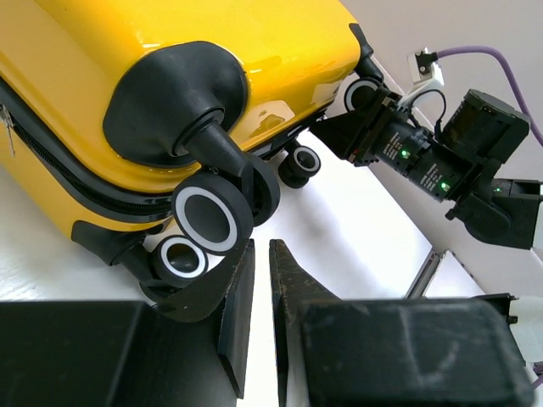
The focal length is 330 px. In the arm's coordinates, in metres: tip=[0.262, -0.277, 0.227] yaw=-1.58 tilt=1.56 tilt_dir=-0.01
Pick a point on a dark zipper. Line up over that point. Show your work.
Dark zipper: at (51, 161)
Going straight down, the gripper lands at: (131, 353)
Error right in the picture ~ -0.106 m
Error up in the picture ~ 0.098 m
Picture right, in the arm's axes = (cos(yaw), sin(yaw)) = (cos(-1.58), sin(-1.58)) = (-0.009, -1.000)
Picture up, in the arm's axes = (-sin(yaw), cos(yaw)) = (1.000, -0.009)
Move = error right * picture right + error up * picture up = -0.106 * (-0.009, -1.000) + 0.098 * (1.000, -0.009) = (0.099, 0.105) m
Target = tip + move = (0.262, -0.277) + (0.099, 0.105) = (0.361, -0.172) m
Distance to move = sqrt(0.099**2 + 0.105**2) = 0.144 m
Lined up before moving (within 0.02 m)? 0.144 >= 0.02, so no
